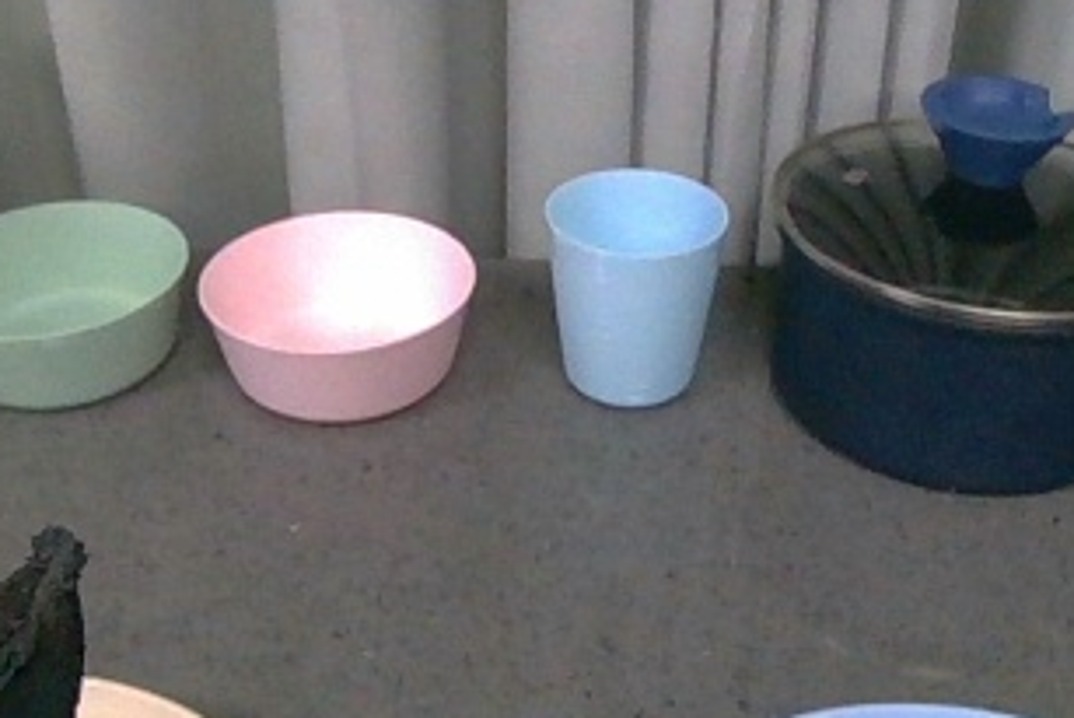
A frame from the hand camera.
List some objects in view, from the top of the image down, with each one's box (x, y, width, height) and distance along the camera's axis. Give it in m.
blue cup: [546, 168, 182, 238]; 0.615 m
pink bowl: [199, 210, 277, 214]; 0.634 m

